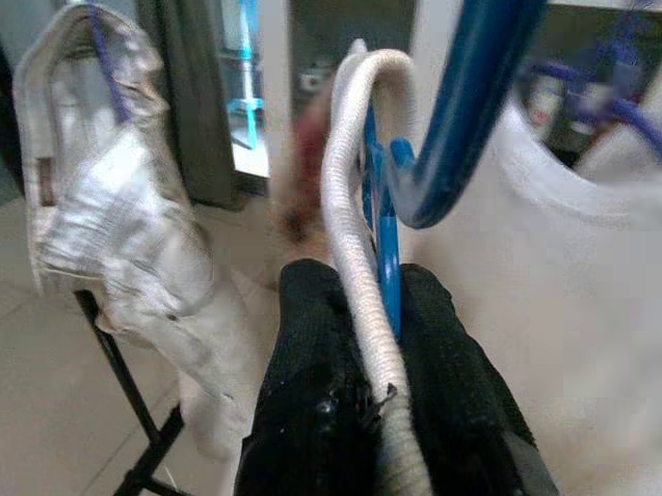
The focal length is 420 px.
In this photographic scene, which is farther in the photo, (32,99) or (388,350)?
(32,99)

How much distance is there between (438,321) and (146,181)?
0.248 metres

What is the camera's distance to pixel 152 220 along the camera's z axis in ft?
0.905

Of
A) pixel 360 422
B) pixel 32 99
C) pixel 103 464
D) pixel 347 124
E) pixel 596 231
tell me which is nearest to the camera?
pixel 360 422

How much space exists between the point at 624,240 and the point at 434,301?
227 mm

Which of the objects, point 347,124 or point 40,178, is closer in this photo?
point 347,124

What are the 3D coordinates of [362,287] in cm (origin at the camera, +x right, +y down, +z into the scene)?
(0.5, 0.7, 7.0)

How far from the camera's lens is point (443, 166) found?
6.2 cm

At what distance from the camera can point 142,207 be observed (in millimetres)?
272

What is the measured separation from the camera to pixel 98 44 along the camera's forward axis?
1.242 ft

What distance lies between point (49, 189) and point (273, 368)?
0.464m

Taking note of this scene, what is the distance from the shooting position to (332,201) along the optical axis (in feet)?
0.263

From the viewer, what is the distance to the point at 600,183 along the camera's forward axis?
0.850 feet

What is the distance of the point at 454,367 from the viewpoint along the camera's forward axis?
0.061 metres

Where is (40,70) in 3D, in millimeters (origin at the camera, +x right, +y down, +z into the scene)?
(-262, -160, 376)

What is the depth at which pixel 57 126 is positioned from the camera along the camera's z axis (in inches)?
16.29

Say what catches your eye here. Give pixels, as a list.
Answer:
- blue hanger [466,114]

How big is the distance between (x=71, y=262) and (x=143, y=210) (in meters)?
0.084
